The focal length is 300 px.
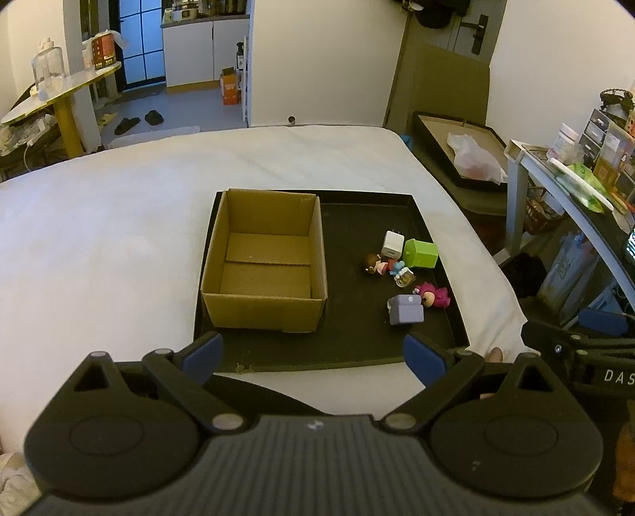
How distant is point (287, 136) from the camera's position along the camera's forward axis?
0.796 meters

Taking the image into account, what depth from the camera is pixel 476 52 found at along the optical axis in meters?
0.890

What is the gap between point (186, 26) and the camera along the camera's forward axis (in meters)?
1.797

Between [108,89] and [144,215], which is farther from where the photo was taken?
[108,89]

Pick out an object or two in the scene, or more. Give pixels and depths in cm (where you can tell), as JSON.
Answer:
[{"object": "open empty cardboard box", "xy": [264, 260], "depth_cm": 47.3}, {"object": "green block", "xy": [421, 254], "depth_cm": 47.7}, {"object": "yellow round table", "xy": [60, 95]}, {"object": "black tray", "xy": [349, 349], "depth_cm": 40.4}, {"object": "cluttered desk", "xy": [570, 185]}, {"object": "lilac toy sofa", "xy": [406, 310], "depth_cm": 41.4}]

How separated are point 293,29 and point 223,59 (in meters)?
1.316

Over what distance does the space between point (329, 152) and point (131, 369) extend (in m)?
0.758

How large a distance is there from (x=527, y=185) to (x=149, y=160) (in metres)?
0.962

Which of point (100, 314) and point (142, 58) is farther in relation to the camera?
point (142, 58)

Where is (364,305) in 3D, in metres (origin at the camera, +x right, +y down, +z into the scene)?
(0.080, 0.064, 0.454)

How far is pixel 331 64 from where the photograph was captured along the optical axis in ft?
4.789

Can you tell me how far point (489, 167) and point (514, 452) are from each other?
87.8cm

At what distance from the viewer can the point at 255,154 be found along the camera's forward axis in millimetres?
718

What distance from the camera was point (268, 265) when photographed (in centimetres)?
47.0

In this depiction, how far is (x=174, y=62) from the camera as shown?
6.728 ft

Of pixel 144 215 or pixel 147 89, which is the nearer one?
pixel 144 215

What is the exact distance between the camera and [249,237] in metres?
0.497

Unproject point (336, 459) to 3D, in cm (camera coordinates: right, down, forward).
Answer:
(0.4, 3.7, 4.7)
